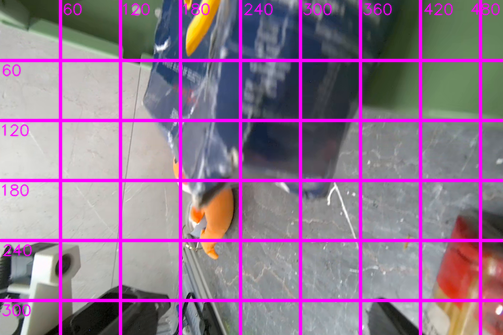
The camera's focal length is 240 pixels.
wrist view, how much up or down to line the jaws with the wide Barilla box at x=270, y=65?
up 82mm
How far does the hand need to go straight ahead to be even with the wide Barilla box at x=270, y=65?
9mm
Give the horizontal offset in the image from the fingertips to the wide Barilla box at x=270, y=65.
right 3mm
